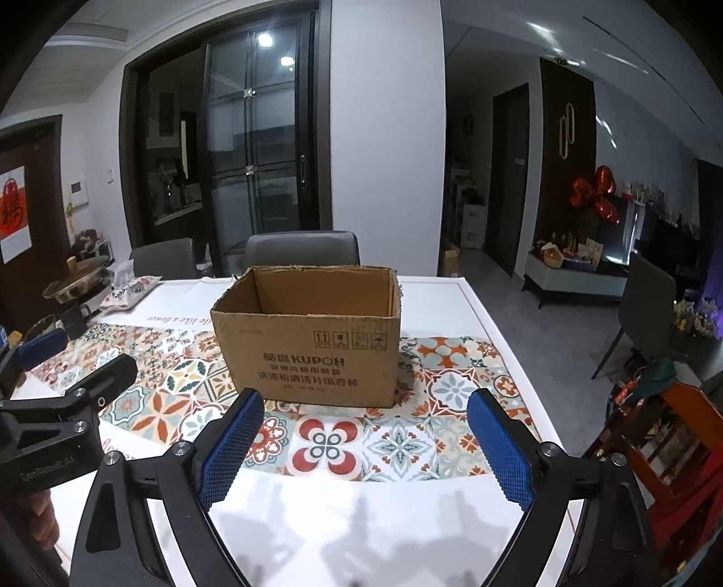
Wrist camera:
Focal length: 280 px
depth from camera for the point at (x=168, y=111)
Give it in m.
1.71

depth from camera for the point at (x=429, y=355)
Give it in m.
0.47

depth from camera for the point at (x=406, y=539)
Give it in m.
0.21

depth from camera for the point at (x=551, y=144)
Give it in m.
1.67

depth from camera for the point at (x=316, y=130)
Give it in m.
1.20

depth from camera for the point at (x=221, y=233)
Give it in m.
1.60

